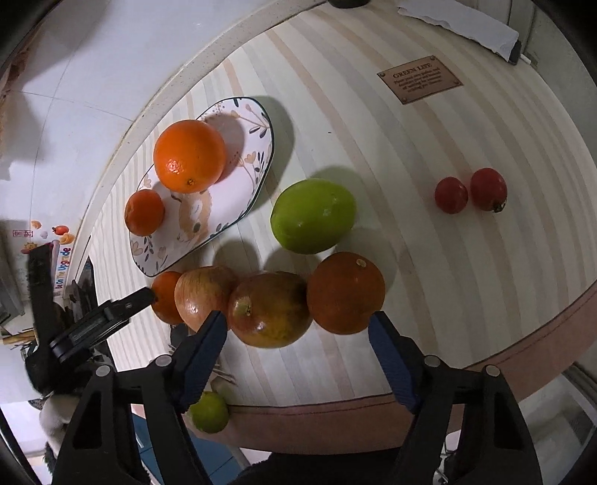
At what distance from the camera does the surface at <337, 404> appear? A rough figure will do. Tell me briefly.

7 in.

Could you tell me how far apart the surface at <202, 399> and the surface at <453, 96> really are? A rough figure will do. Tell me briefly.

roughly 16 in

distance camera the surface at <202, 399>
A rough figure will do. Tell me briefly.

Its depth is about 8 in.

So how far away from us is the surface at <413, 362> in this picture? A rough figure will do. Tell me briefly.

3 in, roughly.

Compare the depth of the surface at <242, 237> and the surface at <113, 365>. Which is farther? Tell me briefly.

The farther one is the surface at <113, 365>.

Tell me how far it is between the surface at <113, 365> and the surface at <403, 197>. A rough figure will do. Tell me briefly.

Looks like 29 in.

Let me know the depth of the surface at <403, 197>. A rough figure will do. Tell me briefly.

The camera is 6 in from the surface at <403, 197>.

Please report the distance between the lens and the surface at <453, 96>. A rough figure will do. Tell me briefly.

The surface at <453, 96> sits about 5 in away.

